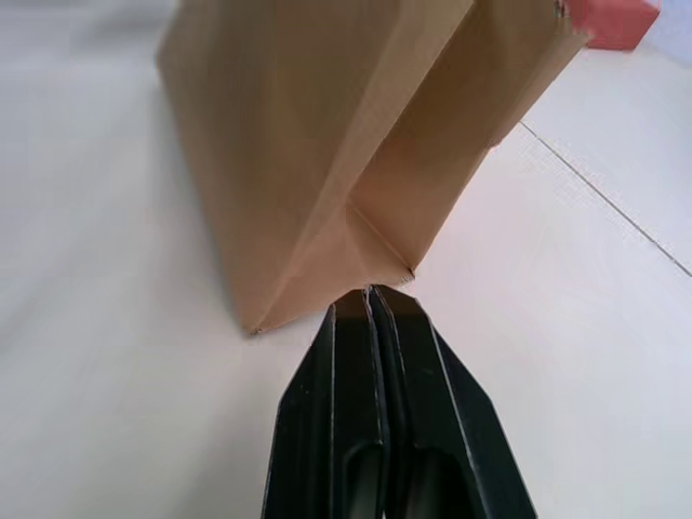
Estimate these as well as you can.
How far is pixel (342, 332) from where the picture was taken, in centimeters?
about 7.4 centimeters

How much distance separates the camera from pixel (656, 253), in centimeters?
about 28.8 centimeters

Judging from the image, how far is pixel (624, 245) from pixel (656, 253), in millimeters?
about 24 millimeters

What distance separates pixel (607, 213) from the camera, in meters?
about 0.307 meters

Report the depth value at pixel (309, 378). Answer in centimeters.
about 6.7 centimeters

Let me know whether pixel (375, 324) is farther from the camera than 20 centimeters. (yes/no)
no

